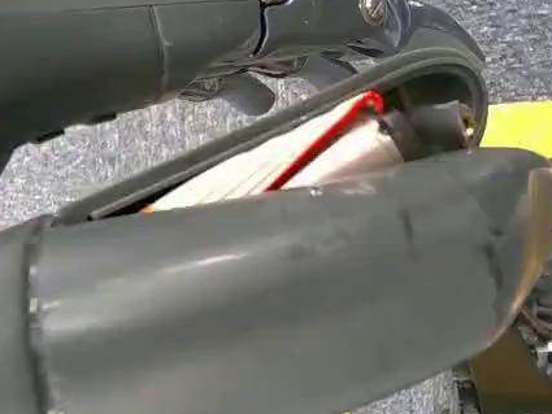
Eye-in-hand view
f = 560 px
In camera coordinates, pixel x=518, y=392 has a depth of 30.4 cm.
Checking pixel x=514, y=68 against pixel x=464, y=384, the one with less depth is pixel x=464, y=384.
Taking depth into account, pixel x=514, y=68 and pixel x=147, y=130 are 62.4 cm apart.
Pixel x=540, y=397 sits 29.8 cm from the camera.
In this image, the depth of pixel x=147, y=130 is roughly 98.1 cm.
